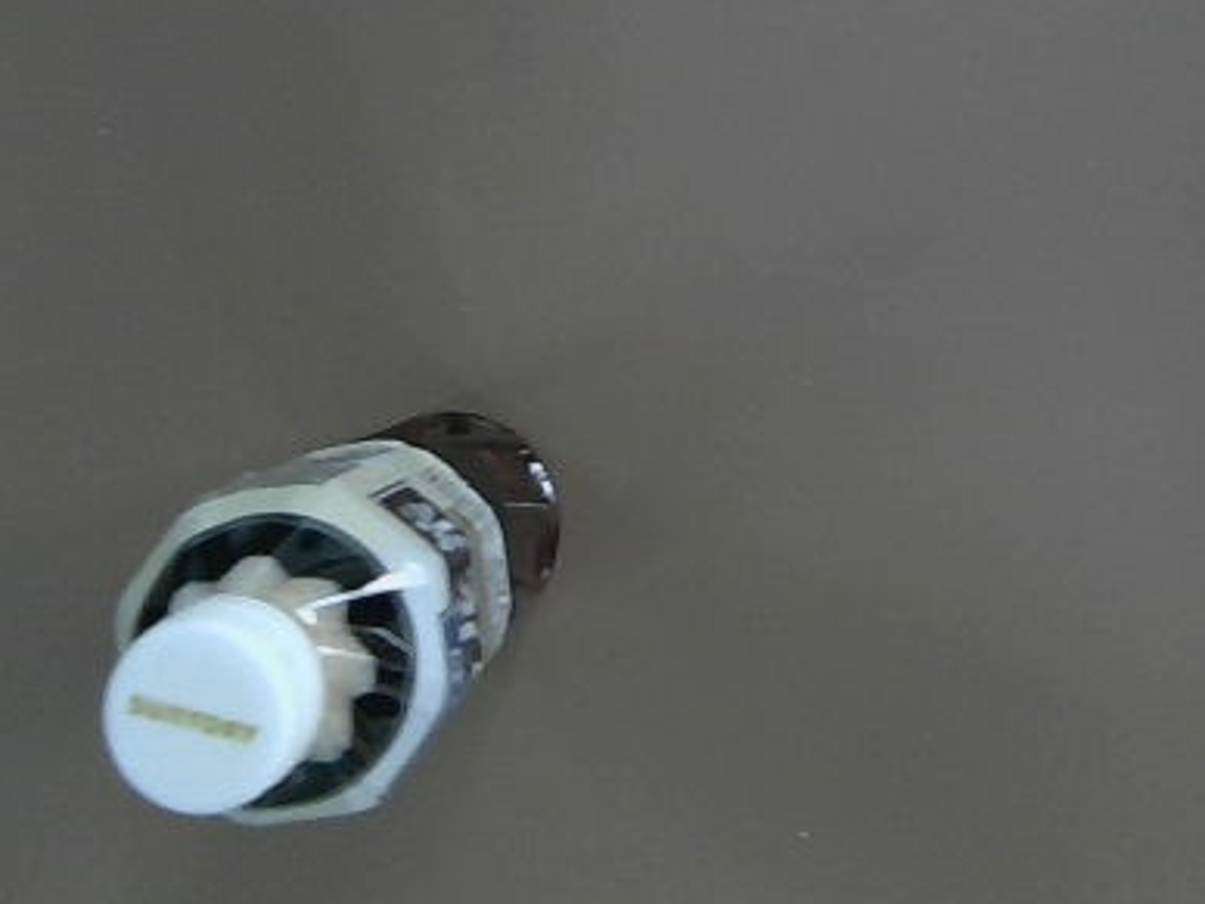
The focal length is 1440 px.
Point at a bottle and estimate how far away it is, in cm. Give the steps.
Position in the image: (318, 610)
Edge pixels: (191, 506), (450, 709)
Size in the image = sqrt((450 - 191)^2 + (709 - 506)^2) = 329 px
Actual size: about 6.0 cm
Distance = focal length * actual size / size in the image = 1440 * 6.0 / 329 = 26.3 cm
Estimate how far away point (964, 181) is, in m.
0.424
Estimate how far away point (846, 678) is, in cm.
42.0
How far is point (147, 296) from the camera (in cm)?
43.5
